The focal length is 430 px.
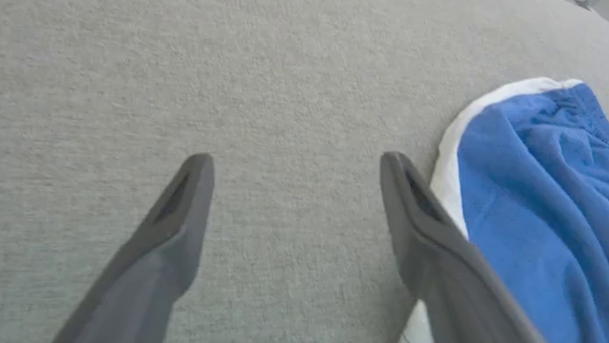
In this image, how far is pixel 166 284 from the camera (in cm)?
7.9

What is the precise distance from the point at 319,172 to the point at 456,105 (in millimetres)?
130

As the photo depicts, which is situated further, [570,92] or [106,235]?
[570,92]

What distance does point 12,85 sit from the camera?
0.155 meters

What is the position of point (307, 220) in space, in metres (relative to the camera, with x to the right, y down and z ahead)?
(0.001, 0.021, 0.186)

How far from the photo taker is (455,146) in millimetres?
229

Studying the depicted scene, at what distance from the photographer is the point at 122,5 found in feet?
0.655

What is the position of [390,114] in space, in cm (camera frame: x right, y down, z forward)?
(4.9, -3.3, 24.6)

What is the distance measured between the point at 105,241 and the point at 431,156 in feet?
0.570

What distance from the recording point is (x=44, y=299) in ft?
0.428

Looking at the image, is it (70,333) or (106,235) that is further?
(106,235)

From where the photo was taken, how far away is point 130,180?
15.9 cm

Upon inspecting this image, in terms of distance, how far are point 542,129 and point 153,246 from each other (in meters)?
0.233

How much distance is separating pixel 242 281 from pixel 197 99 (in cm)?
8.4

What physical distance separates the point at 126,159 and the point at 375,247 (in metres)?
0.113

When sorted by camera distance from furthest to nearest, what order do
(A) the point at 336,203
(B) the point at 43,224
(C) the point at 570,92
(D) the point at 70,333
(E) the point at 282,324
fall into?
(C) the point at 570,92 > (A) the point at 336,203 > (E) the point at 282,324 > (B) the point at 43,224 > (D) the point at 70,333

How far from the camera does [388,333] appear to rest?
18.2 cm

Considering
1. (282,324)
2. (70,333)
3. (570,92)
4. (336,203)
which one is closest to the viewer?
(70,333)

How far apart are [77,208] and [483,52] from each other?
31.6cm

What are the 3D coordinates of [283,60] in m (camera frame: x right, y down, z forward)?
(-0.012, -0.061, 0.229)

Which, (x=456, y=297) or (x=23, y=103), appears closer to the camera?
(x=456, y=297)

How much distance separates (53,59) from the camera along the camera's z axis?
168mm

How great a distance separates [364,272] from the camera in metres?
0.188
